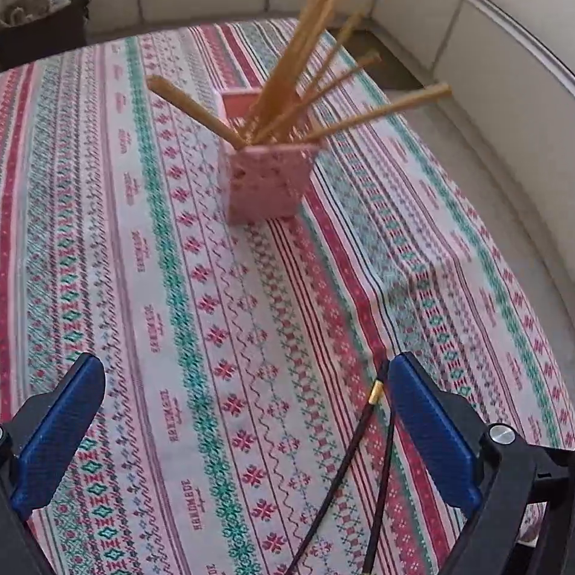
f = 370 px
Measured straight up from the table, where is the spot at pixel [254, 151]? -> About 94 mm
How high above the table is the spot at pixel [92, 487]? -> About 0 mm
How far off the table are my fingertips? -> About 151 mm
